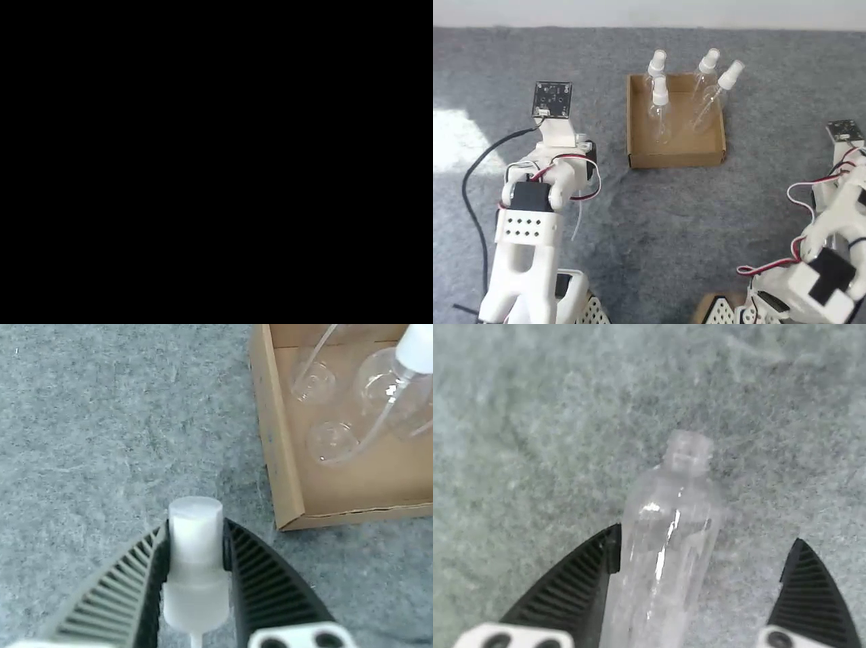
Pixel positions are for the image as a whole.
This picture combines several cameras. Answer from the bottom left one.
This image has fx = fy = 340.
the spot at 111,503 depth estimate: 9.3 in
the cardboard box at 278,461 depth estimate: 8.5 in
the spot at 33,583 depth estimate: 8.5 in
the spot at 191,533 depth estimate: 4.7 in
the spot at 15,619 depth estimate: 8.3 in
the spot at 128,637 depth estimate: 3.0 in
